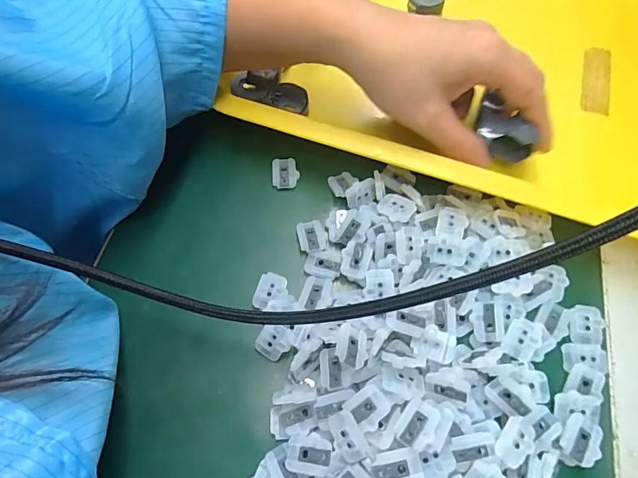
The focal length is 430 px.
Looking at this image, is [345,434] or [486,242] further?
[486,242]

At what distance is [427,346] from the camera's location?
0.222 m

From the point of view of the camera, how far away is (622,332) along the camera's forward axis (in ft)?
0.792

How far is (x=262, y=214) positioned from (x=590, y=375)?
0.669 feet

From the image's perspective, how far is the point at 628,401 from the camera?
0.737 ft

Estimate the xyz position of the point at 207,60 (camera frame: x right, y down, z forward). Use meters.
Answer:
(-0.063, -0.100, 0.239)

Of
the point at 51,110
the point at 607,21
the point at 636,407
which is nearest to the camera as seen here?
the point at 51,110

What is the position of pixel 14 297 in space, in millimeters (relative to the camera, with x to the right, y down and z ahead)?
(-127, 25, 177)

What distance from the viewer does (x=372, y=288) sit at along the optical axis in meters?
0.241

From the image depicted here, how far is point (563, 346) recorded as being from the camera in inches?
9.23

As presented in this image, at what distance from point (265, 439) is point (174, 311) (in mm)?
86

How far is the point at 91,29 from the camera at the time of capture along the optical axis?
195 millimetres

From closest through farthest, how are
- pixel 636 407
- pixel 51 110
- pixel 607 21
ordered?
pixel 51 110, pixel 636 407, pixel 607 21

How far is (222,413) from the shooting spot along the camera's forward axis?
0.728ft

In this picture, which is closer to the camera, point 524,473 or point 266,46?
point 524,473

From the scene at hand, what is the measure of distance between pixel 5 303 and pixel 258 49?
0.589ft

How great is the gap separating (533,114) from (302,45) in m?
0.138

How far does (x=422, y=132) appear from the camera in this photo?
0.250 m

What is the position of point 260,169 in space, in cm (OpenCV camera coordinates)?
(-3.9, -4.7, 28.6)

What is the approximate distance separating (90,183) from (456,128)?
8.18 inches

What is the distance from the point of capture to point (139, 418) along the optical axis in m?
0.220

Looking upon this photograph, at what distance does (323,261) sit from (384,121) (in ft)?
0.395

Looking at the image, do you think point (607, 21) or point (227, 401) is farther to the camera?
point (607, 21)
